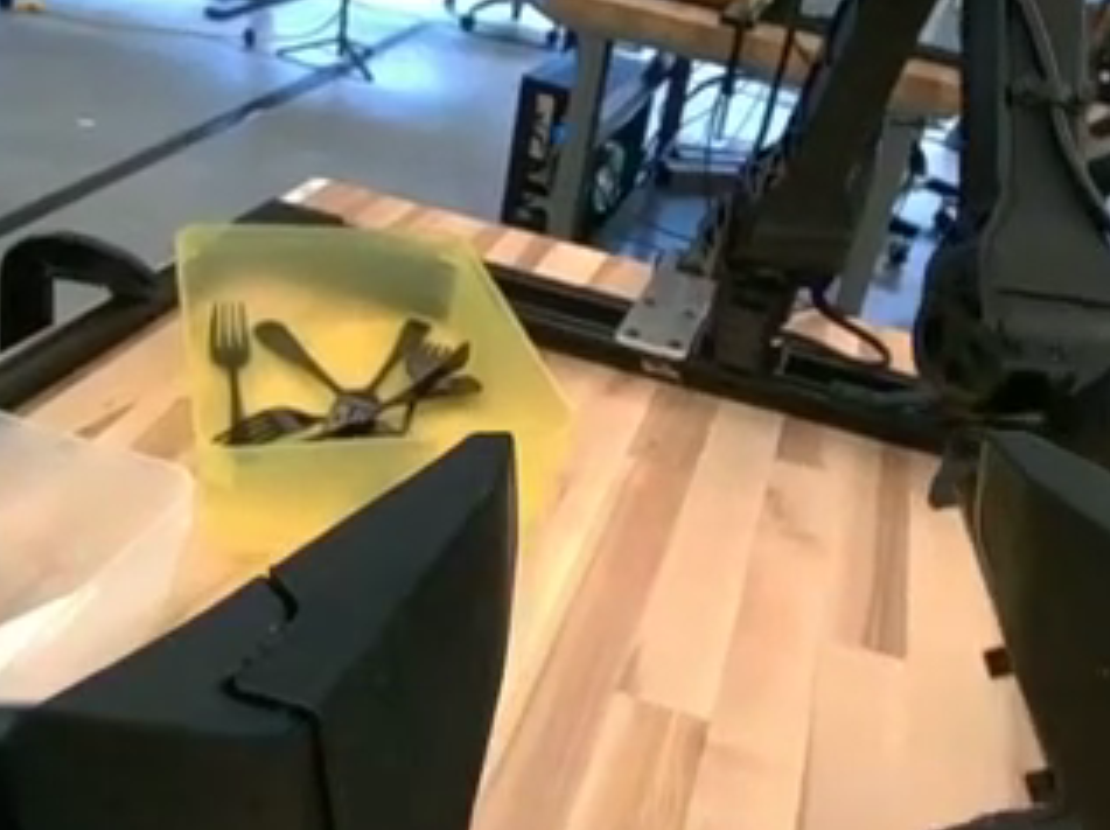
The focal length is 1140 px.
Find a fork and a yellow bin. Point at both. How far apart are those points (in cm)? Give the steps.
Fork: at (225, 330), depth ≈ 69.9 cm
Yellow bin: at (341, 281), depth ≈ 76.3 cm
Difference in the image plane ≈ 6.3 cm
Depth difference = 76.3 - 69.9 = 6.4 cm
Distance = √(difference in the image plane² + depth difference²) = √(6.3² + 6.4²) = 9.0 cm
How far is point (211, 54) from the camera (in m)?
3.822
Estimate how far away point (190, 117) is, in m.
3.275
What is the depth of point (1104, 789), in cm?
8.4
